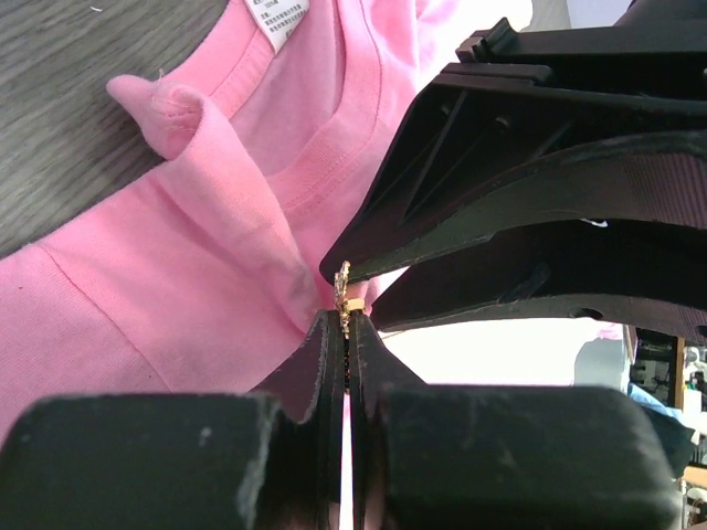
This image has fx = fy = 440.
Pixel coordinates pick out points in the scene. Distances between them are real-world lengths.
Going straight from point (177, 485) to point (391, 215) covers 121 mm.
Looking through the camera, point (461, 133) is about 133 mm away.
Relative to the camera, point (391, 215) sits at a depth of 144 mm.
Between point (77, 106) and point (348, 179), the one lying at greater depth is point (348, 179).
